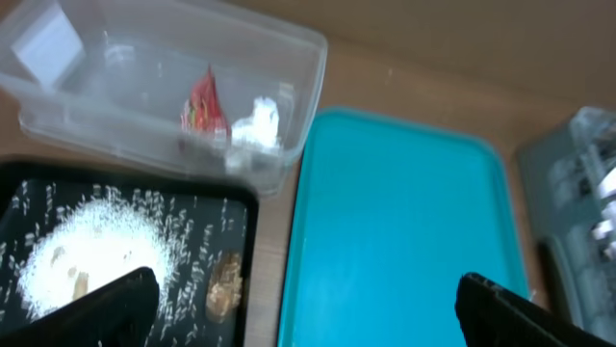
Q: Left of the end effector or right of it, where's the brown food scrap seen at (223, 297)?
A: Left.
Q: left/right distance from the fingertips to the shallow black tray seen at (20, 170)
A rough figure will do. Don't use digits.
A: Left twelve inches.
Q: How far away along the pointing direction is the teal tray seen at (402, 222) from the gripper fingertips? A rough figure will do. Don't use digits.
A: Eleven inches.
